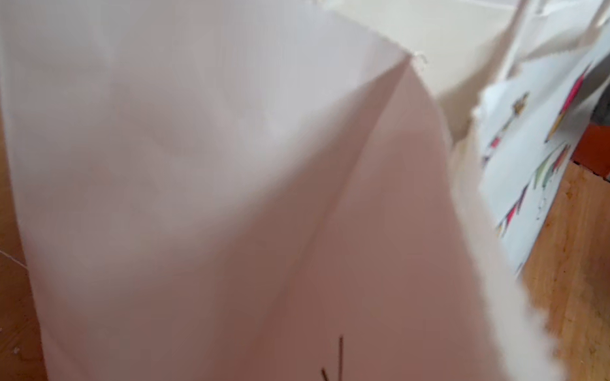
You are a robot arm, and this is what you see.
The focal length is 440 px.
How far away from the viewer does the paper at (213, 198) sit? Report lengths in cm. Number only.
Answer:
8.7
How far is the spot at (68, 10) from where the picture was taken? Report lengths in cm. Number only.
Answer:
7.7
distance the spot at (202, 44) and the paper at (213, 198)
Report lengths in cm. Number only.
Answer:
2.7
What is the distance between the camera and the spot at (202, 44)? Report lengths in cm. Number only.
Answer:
7.4
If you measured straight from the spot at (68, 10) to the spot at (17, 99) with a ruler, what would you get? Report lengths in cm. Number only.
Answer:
2.3
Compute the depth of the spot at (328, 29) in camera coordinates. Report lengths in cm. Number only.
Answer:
6.9
